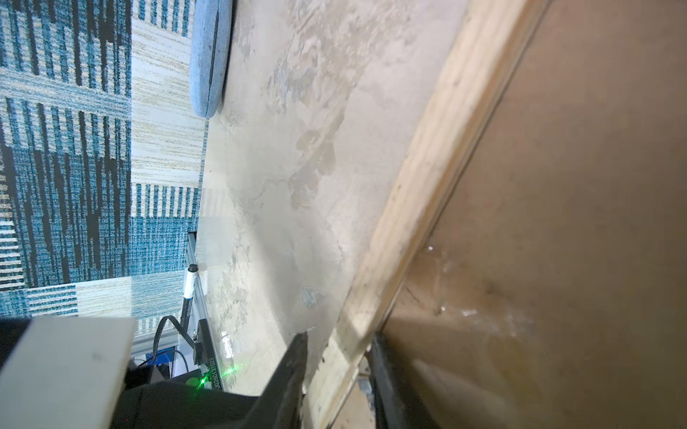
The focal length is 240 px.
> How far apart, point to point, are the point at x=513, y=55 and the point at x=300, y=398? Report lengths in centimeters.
11.7 centimeters.
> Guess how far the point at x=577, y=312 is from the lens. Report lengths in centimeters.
5.6 centimeters.
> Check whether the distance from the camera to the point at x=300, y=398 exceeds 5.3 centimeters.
Yes.
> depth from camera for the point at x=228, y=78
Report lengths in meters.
0.312 meters.
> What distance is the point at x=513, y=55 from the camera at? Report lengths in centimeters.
6.3 centimeters.
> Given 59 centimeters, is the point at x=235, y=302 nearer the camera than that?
Yes.
